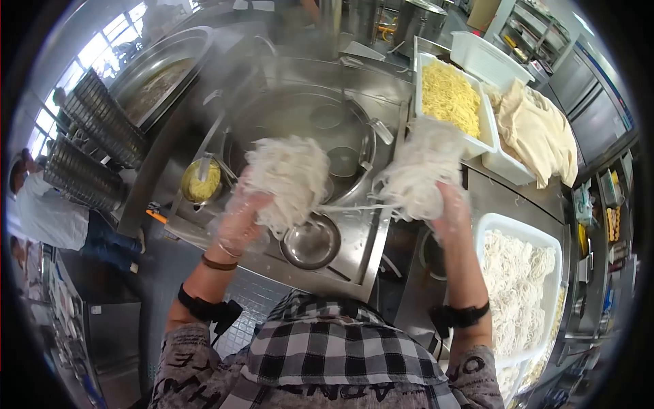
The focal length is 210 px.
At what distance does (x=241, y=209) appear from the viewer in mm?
262

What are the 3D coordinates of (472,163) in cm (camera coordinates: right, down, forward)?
(57.9, -16.7, 67.4)

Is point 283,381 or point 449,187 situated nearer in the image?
point 283,381

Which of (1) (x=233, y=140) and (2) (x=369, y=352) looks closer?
(2) (x=369, y=352)

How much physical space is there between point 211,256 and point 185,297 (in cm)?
9.0

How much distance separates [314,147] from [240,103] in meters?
0.622

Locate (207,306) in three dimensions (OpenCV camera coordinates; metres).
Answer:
(-0.194, 0.164, 0.271)

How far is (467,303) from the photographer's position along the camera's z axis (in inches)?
9.88

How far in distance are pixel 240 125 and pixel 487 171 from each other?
98.9 centimetres

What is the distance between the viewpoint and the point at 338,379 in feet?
0.528

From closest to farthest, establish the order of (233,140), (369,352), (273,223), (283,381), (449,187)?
(283,381) → (369,352) → (449,187) → (273,223) → (233,140)

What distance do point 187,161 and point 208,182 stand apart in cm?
54.1

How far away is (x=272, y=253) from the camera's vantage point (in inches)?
20.76

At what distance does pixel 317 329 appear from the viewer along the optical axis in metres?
0.225

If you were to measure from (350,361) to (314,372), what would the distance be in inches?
1.78

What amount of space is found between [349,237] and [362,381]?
1.451 feet

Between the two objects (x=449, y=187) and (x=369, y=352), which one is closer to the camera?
(x=369, y=352)

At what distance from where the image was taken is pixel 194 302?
10.21 inches

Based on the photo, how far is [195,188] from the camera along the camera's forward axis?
57.8cm

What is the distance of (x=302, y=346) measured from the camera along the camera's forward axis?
19.6 centimetres

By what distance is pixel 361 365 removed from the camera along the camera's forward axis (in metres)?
0.182

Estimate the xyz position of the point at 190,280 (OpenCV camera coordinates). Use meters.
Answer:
(-0.216, 0.118, 0.266)

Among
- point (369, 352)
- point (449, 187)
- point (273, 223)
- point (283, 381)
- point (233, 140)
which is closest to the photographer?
point (283, 381)
